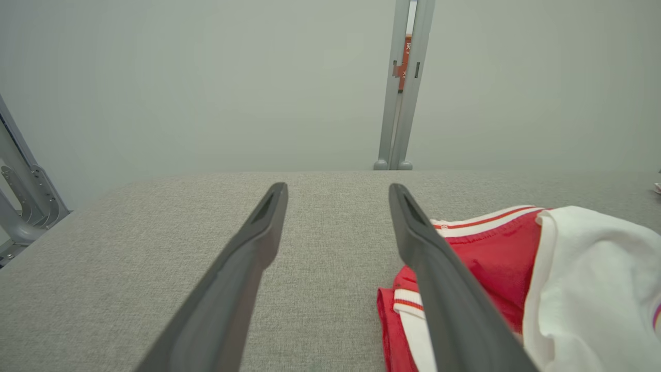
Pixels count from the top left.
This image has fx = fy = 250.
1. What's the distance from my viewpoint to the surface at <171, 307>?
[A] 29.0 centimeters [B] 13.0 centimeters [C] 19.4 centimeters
C
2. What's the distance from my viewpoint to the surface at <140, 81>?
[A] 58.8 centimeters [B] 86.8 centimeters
A
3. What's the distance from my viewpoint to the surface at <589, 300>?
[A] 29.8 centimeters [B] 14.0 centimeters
B
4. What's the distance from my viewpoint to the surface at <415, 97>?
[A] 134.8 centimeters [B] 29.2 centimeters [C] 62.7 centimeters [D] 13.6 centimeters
C
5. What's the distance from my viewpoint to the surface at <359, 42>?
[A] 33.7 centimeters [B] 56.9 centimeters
B
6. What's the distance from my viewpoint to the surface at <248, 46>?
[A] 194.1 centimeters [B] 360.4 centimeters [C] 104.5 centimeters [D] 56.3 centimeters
D
